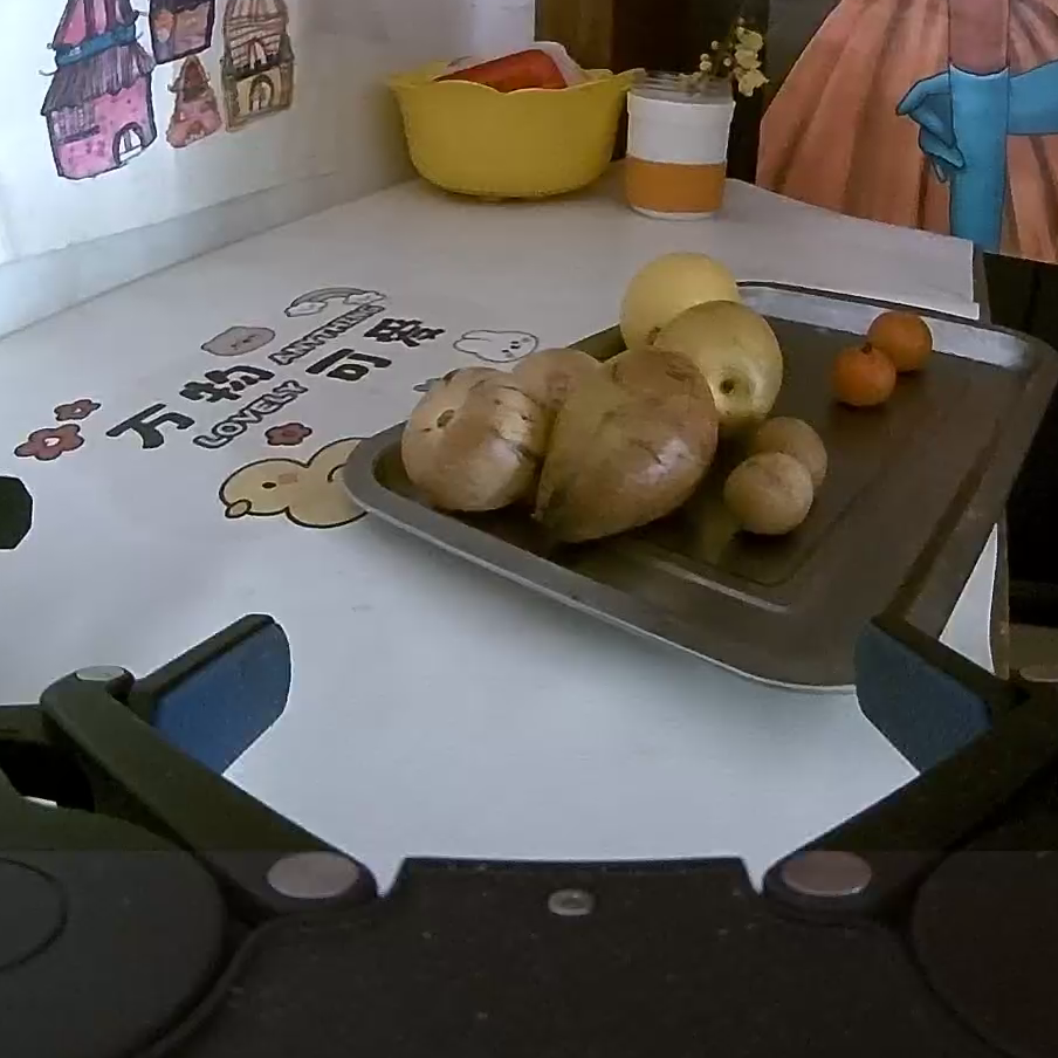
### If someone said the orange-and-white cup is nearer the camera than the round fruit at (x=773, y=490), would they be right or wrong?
wrong

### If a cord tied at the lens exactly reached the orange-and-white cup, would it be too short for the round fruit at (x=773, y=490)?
no

